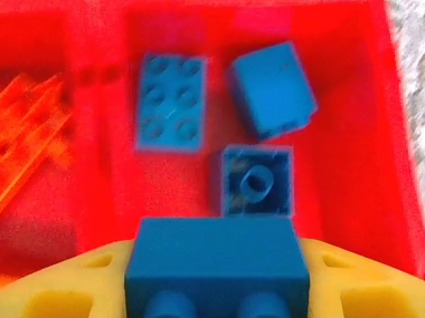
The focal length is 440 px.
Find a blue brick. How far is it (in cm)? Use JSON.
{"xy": [217, 276], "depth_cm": 6.5}
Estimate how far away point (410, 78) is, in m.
0.266
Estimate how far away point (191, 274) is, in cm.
6.6
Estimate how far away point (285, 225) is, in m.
0.078
